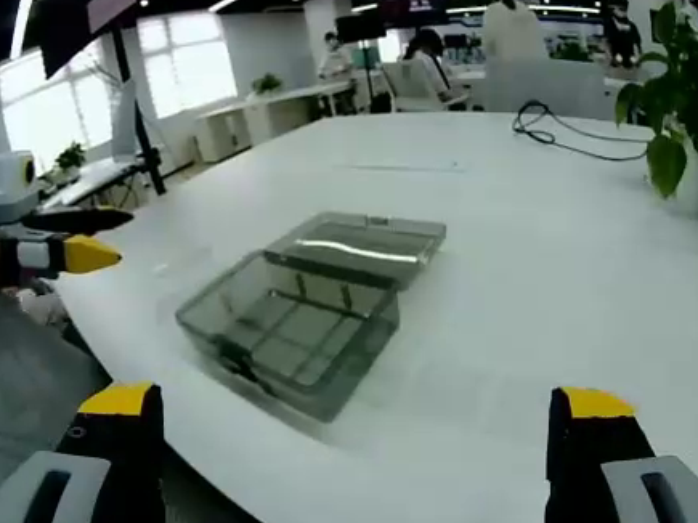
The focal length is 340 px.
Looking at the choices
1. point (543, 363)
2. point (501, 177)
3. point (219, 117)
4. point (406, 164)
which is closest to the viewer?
point (543, 363)

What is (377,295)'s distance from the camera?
0.905 ft

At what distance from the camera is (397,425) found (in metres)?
0.202

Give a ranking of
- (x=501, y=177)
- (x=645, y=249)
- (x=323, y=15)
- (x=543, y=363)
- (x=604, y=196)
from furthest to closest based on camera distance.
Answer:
(x=323, y=15) → (x=501, y=177) → (x=604, y=196) → (x=645, y=249) → (x=543, y=363)

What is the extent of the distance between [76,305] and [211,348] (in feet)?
1.143

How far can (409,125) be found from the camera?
3.104 feet

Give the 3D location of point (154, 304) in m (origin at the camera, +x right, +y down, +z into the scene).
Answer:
(-0.241, 0.056, 0.372)

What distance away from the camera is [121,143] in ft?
2.719

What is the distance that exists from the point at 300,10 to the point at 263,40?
1.237 metres

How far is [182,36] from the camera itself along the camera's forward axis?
13.068ft

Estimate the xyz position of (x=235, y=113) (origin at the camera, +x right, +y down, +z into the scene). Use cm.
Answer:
(-163.7, -208.5, 430.5)

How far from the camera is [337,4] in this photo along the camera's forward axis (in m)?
4.656

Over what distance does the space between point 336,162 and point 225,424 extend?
0.615 metres

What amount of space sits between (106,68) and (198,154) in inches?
81.26

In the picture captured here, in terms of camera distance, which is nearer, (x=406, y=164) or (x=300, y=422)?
(x=300, y=422)

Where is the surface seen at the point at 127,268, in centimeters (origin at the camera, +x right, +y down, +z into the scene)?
(-36.1, 1.7, 46.9)

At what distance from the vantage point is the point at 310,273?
1.025 ft

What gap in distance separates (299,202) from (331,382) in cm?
40.4

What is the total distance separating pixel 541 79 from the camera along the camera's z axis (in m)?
0.902

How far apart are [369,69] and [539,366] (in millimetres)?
3918

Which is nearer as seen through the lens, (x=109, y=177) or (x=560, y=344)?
(x=560, y=344)

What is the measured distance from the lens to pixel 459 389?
0.708 ft

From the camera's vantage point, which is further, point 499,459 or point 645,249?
point 645,249
